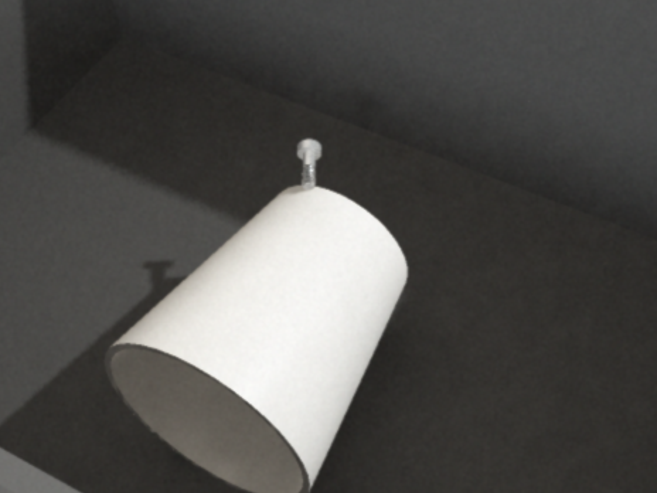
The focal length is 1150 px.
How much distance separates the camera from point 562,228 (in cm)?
53.0

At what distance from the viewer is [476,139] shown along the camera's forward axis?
0.539 m

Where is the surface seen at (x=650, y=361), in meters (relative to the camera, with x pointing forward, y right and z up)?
(0.482, 0.137, -0.049)

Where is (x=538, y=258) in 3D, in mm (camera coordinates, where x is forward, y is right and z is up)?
(520, 96, -5)

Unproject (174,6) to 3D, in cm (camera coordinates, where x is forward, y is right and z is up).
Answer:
(59.1, -7.8, 12.3)

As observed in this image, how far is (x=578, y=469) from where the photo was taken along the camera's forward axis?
453 millimetres

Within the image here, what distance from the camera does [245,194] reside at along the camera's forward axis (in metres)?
0.558

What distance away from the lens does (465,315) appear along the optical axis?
0.504 meters

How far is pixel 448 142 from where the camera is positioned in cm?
55.2

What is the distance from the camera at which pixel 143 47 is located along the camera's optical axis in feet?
2.067

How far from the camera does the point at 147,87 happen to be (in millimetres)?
610

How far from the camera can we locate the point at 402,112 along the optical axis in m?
0.554
